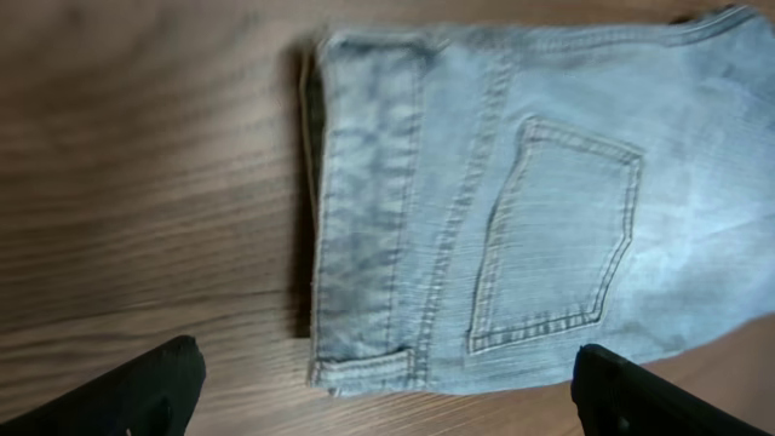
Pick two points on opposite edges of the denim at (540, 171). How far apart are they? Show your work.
Actual span ≈ 24.1 cm
Opposite edges: (532, 27), (552, 383)
Apparent span = √((552 - 532)² + (383 - 27)²) = 357 px
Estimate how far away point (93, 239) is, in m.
0.16
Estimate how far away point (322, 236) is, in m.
0.18
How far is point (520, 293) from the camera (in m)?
0.25
